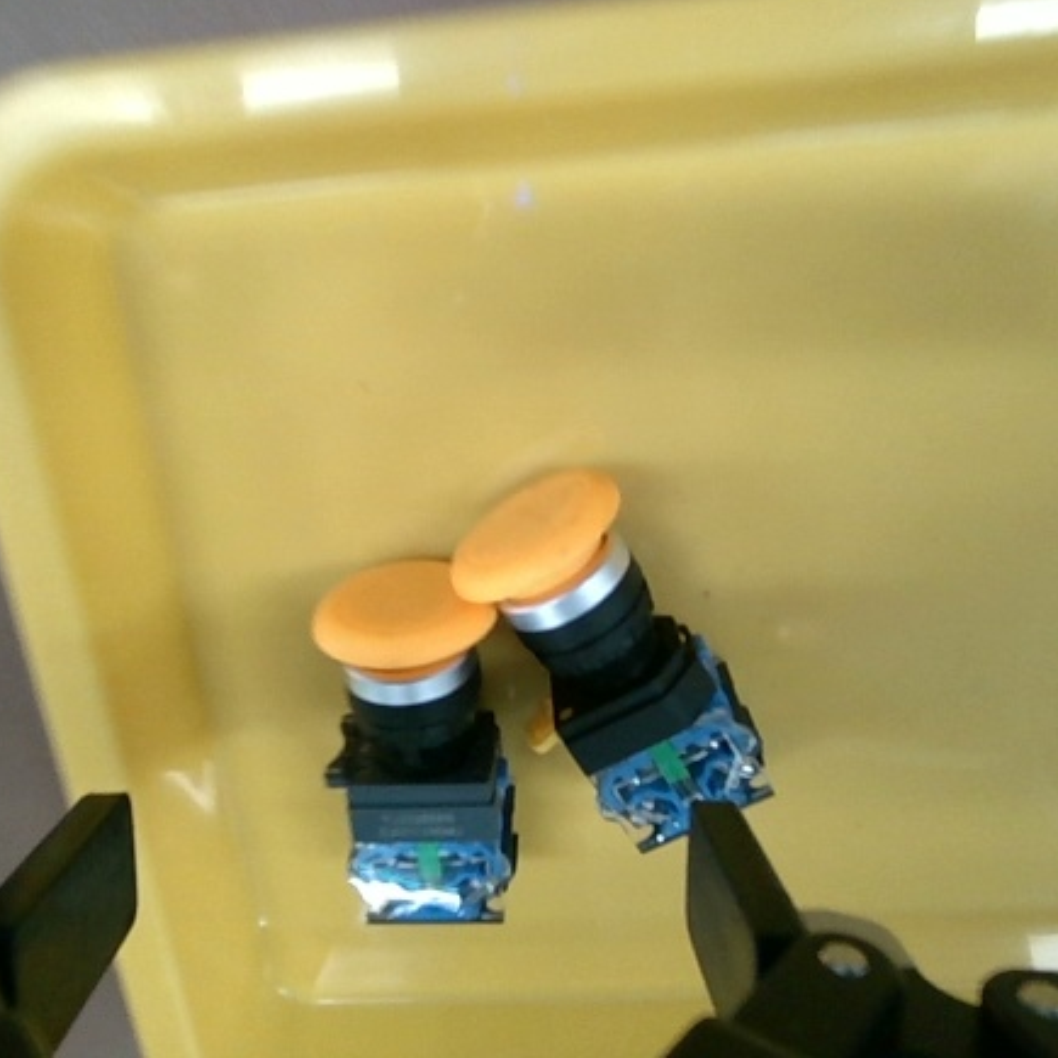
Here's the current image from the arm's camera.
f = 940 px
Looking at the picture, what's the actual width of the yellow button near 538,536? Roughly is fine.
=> roughly 0.04 m
